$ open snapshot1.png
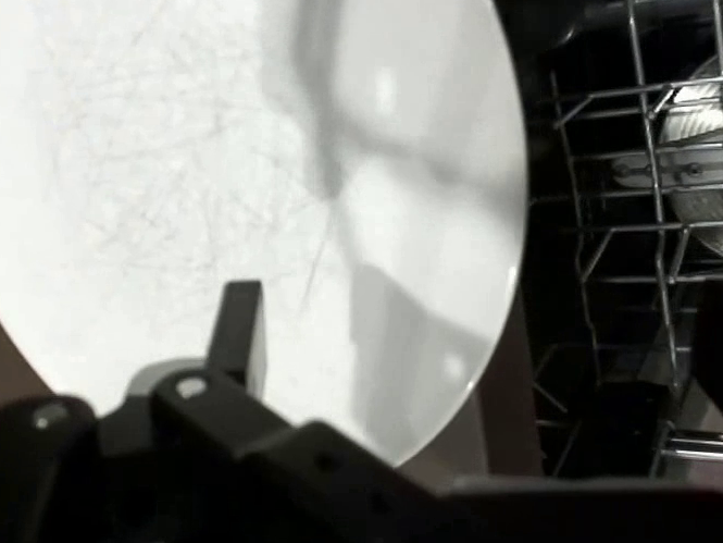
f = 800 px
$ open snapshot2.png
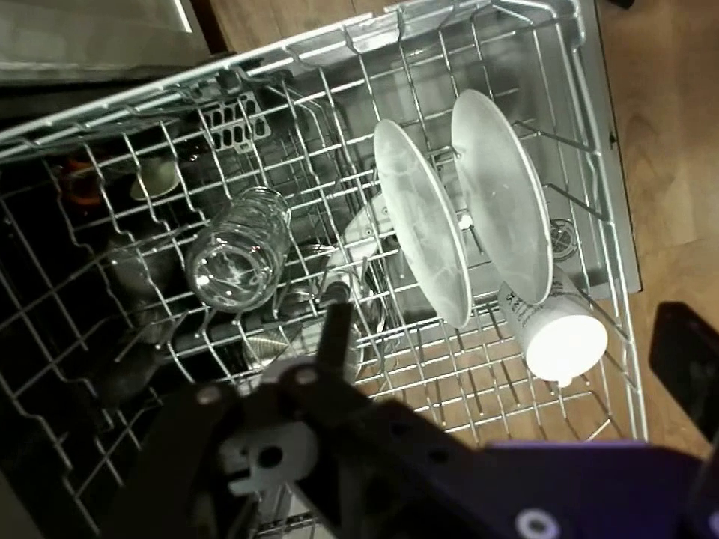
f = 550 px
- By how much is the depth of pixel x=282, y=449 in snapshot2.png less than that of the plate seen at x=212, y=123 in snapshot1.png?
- 8.8 cm
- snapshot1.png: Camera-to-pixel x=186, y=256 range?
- Approximately 22.1 cm
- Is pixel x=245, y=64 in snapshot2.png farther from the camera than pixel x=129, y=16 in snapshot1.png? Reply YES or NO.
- YES
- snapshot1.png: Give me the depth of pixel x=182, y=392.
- Approximately 11.3 cm
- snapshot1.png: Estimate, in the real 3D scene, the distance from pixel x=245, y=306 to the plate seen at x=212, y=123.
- Approximately 7.7 cm
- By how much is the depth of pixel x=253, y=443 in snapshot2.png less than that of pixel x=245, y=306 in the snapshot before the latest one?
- 3.0 cm
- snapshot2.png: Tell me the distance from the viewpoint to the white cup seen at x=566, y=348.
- Approximately 51.5 cm
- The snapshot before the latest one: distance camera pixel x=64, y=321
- Approximately 24.3 cm
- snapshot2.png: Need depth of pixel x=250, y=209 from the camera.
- Approximately 50.0 cm
